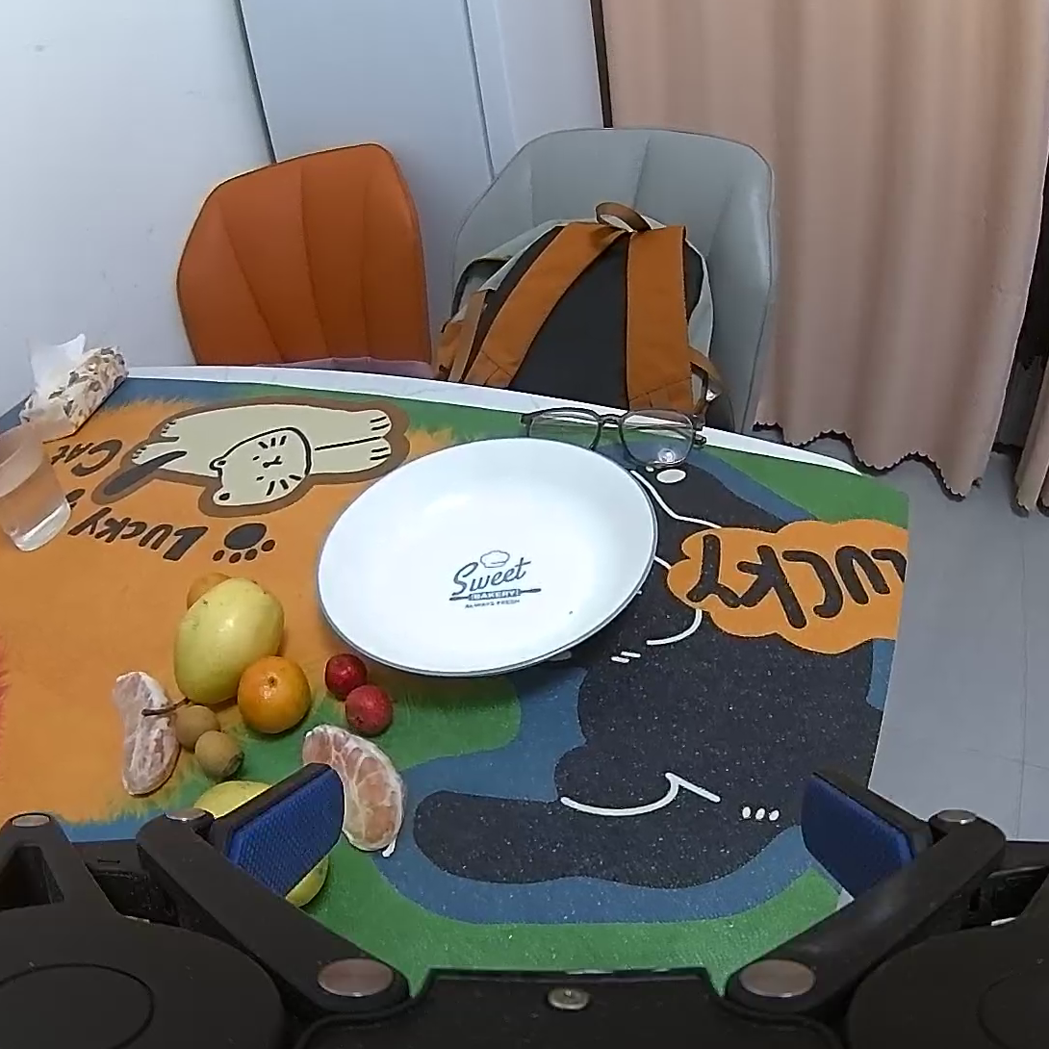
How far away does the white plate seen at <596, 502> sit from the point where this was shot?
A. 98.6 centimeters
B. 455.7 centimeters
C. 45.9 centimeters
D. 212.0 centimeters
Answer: C
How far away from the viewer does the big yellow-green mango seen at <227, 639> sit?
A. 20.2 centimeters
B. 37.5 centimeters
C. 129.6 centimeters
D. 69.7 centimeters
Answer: B
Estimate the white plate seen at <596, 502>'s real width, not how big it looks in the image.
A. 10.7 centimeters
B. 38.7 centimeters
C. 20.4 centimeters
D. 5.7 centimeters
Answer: C
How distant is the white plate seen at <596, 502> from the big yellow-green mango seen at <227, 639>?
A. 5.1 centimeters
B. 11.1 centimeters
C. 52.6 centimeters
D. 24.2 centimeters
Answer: D
